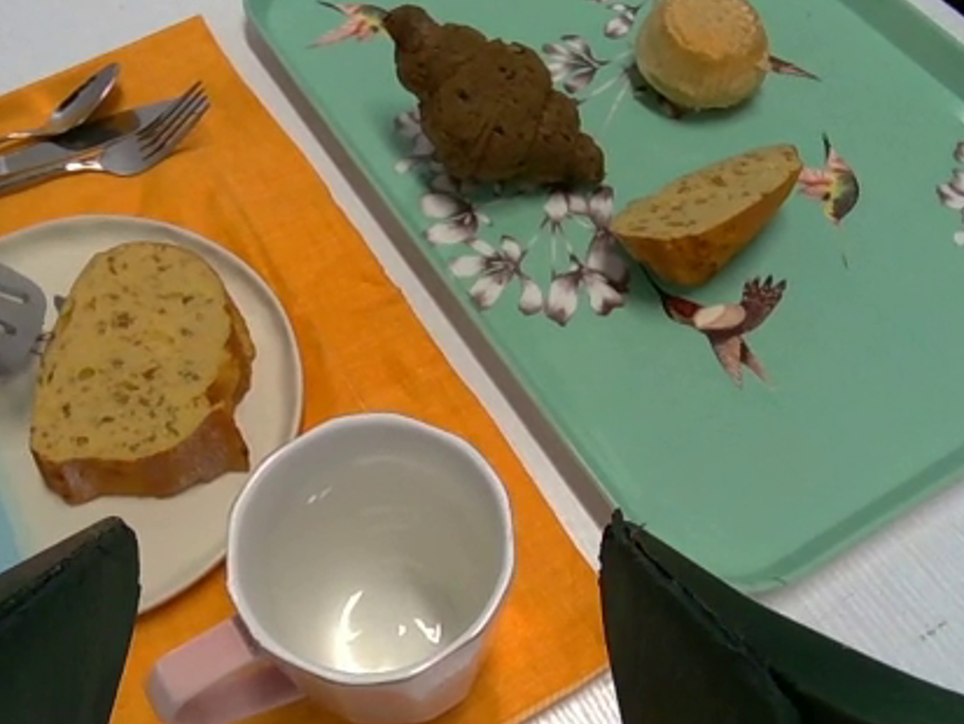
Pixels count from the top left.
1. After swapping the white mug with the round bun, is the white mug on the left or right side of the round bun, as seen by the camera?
right
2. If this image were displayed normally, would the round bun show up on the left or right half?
right
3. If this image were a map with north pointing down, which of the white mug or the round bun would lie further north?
the white mug
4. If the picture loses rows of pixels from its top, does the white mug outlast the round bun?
yes
